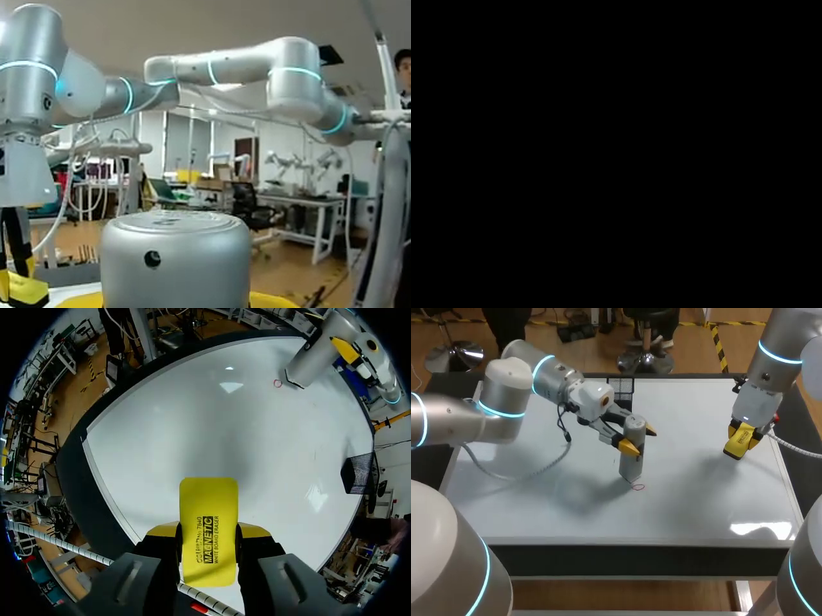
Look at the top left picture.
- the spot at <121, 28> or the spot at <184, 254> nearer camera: spot at <184, 254>
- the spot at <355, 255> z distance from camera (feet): 7.6
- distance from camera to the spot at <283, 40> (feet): 1.6
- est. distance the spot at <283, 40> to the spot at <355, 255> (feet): 9.1
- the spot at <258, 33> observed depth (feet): 8.6
